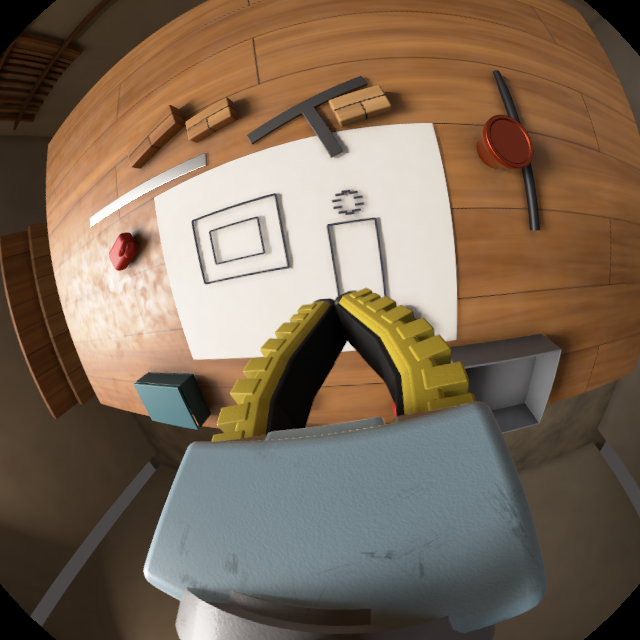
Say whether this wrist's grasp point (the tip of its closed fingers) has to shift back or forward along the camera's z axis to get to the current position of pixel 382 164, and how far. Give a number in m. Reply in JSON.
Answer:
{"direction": "forward", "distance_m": 0.121}

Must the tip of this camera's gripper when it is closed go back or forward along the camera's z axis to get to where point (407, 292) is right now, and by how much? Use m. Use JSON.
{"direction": "forward", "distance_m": 0.170}

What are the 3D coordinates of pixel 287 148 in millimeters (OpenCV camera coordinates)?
(-43, -224, 272)

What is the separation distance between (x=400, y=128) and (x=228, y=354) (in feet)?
1.381

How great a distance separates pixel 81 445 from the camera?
3.827ft

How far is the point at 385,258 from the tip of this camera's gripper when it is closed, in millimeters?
192

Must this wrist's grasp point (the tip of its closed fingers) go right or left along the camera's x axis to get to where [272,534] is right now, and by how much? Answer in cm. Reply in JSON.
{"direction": "left", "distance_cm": 2.1}

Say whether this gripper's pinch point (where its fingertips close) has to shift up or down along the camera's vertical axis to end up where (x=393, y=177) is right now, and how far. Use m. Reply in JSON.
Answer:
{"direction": "up", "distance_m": 0.175}

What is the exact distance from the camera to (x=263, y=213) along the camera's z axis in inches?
12.12

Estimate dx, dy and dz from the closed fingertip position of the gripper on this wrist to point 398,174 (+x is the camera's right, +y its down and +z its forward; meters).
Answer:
(0.085, -0.179, 0.122)

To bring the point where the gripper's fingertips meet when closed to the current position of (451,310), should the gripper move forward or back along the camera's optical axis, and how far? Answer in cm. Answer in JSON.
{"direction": "forward", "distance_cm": 16.6}

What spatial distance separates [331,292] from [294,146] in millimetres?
204

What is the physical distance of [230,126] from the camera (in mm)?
271

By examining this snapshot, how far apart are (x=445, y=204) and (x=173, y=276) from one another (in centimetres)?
42.1

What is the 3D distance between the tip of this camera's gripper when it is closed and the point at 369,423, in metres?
0.089

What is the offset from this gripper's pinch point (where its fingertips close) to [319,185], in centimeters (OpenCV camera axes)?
(-1.3, -16.9, 14.4)

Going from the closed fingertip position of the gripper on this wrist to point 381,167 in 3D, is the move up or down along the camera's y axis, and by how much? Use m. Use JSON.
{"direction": "up", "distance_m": 0.188}

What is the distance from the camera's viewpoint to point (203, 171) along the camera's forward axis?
301 mm

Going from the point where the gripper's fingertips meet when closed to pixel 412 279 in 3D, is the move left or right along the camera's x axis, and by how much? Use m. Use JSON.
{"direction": "right", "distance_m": 0.107}

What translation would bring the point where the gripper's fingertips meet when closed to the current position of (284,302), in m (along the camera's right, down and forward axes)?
(-0.061, -0.024, 0.205)
